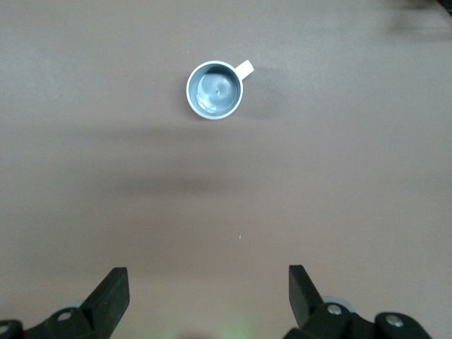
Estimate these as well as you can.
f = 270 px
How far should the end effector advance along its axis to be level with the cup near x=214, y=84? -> About 35.0 cm along the axis.
